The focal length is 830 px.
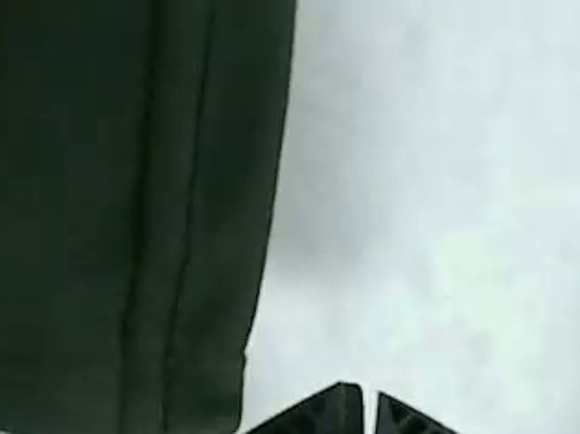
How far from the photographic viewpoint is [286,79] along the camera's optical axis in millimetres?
137

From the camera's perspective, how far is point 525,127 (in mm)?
136

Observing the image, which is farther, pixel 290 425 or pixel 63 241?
pixel 63 241

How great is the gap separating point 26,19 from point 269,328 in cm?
6.3

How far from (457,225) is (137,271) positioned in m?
0.055

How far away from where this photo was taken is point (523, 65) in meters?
0.133

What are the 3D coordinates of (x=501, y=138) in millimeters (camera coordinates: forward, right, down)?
(137, 35, -13)

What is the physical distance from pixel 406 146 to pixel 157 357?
0.189 feet

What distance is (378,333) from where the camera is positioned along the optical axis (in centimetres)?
14.7

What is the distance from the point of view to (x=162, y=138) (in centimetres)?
14.0

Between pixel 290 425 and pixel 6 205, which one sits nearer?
pixel 290 425

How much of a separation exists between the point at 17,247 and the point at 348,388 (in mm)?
62

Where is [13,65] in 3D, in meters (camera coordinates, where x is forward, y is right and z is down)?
(0.140, -0.043, -0.024)

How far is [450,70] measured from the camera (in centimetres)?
13.5

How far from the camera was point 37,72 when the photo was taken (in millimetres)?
140

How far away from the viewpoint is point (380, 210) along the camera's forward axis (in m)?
0.141

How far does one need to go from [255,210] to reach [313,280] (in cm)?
1.6

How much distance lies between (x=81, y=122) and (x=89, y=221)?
0.054ft

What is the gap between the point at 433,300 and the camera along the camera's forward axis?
14.4 cm

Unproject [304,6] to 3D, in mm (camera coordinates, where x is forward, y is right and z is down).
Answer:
(134, 3, -33)
